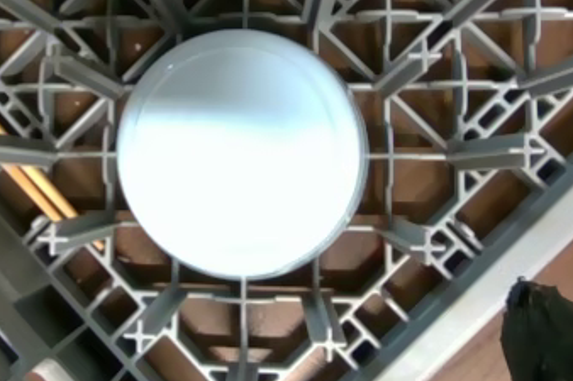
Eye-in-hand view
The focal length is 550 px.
- Width of the upturned light blue bowl near <243, 153> please.
(A) 7.1 cm
(B) 10.1 cm
- B
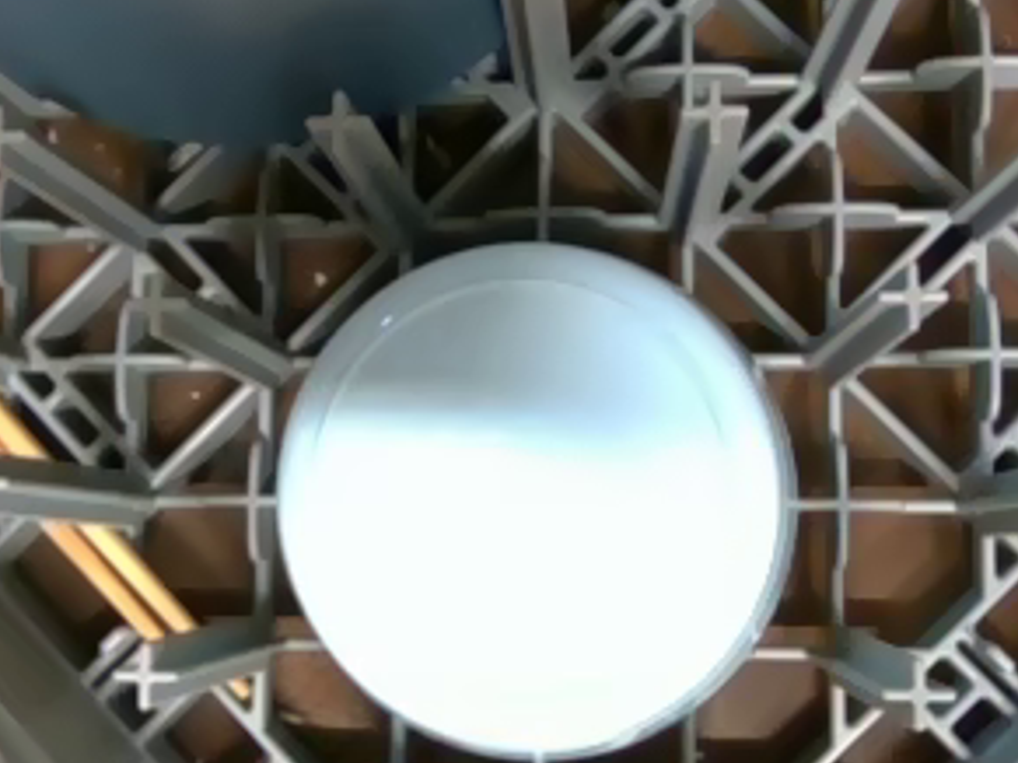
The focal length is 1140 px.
- Width of the upturned white cup near <536, 498> please.
(A) 5.2 cm
(B) 10.1 cm
(C) 19.4 cm
(D) 37.3 cm
- B
